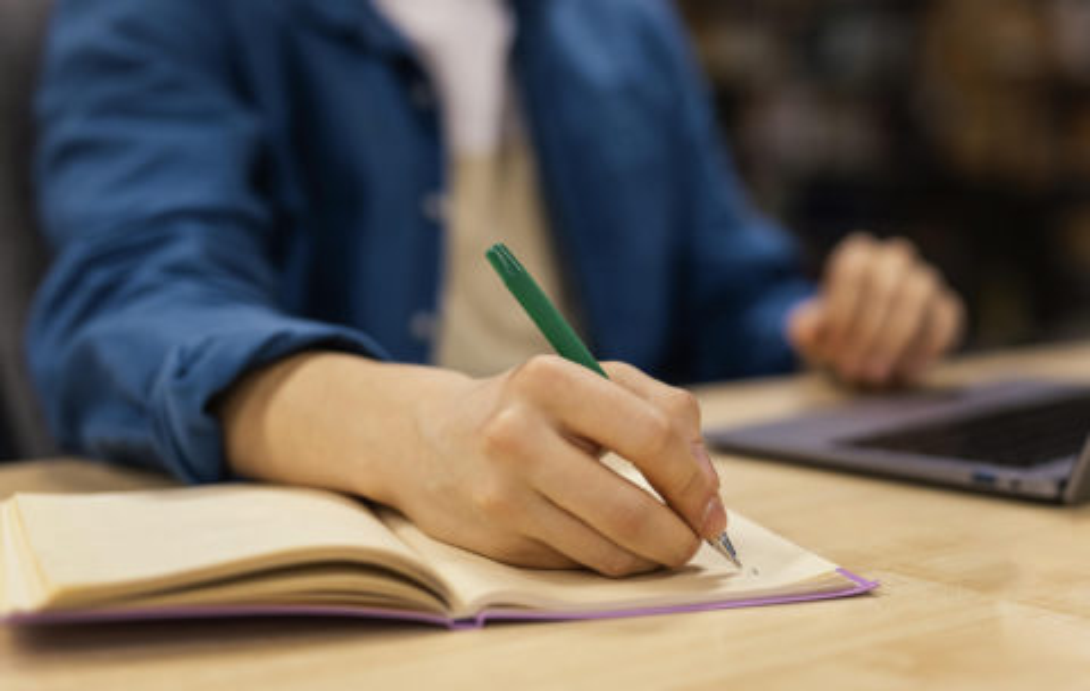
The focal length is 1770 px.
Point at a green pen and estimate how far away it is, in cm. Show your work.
Pixel: (564, 339)
Edge pixels: (491, 246), (741, 567)
Span in the image = √((741 - 491)² + (567 - 246)²) = 407 px
True span ≈ 13.2 cm
Distance = focal length × true span / span in the image = 1770 × 13.2 / 407 = 57.4 cm
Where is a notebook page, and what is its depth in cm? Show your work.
Pixel: (639, 589)
Edge pixels: (403, 539), (839, 576)
Span in the image = √((839 - 403)² + (576 - 539)²) = 438 px
True span ≈ 13.6 cm
Distance = focal length × true span / span in the image = 1770 × 13.6 / 438 = 55.0 cm
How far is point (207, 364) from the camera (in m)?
0.673
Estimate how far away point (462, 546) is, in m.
0.575
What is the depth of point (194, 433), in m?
0.676
